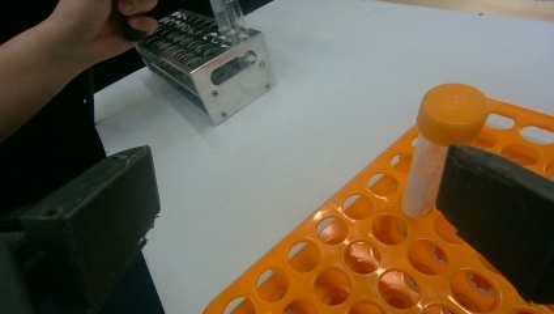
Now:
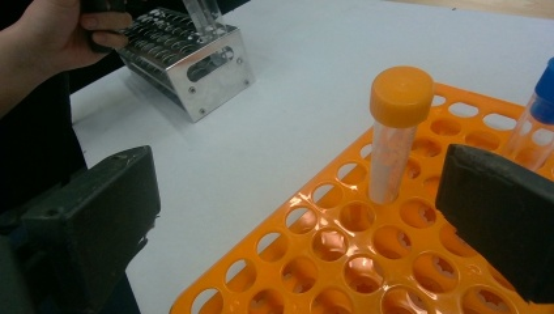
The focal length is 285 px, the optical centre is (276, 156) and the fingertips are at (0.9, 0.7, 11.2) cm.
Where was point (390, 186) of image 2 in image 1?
[427, 200]
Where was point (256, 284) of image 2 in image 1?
[288, 294]
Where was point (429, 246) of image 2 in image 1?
[467, 263]
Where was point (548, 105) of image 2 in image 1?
out of view
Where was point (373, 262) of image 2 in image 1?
[404, 276]
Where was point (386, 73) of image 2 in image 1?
[437, 91]
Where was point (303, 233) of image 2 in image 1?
[335, 244]
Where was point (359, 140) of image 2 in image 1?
[390, 150]
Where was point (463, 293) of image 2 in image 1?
[505, 312]
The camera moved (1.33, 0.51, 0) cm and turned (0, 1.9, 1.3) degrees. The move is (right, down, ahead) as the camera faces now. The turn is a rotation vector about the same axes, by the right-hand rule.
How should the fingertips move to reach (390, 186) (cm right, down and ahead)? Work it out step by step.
Same point in image 1: (427, 200)
Lens distortion: small
Without the rotation = (427, 200) rotated by (0, -1.9, -1.3) degrees = (416, 196)
Parallax in x = 416 - 390 = 26 px
Pixels from centre = 416 - 276 = 140 px
Depth = (focal length * move right - pixels from centre * move ahead) / parallax = (285 * 1.33 - 140 * 0) / 26 = (379.05 - 0) / 26 = 379.05 / 26 = 14.6 cm
Right of the camera = (x - centre x) * depth / focal length = (390 - 276) * 14.6 / 285 = 5.8 cm
Down from the camera = (y - centre y) * depth / focal length = (186 - 156) * 14.6 / 285 = 1.5 cm
Offset = (right, down, depth) - fingertips = (5.8, 1.5, 14.6) - (0.9, 0.7, 11.2) = (4.9, 0.8, 3.4) cm
Between the fingers? no
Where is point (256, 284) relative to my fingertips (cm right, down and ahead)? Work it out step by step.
Same point in image 1: (288, 294)
Lens distortion: small
Without the rotation = (288, 294) rotated by (0, -1.9, -1.3) degrees = (282, 294)
Parallax in x = 282 - 256 = 26 px
Pixels from centre = 282 - 276 = 6 px
Depth = (focal length * move right - pixels from centre * move ahead) / parallax = (285 * 1.33 - 6 * 0) / 26 = (379.05 - 0) / 26 = 379.05 / 26 = 14.6 cm
Right of the camera = (x - centre x) * depth / focal length = (256 - 276) * 14.6 / 285 = -1.0 cm
Down from the camera = (y - centre y) * depth / focal length = (284 - 156) * 14.6 / 285 = 6.6 cm
Offset = (right, down, depth) - fingertips = (-1.0, 6.6, 14.6) - (0.9, 0.7, 11.2) = (-1.9, 5.9, 3.4) cm
Between the fingers? no
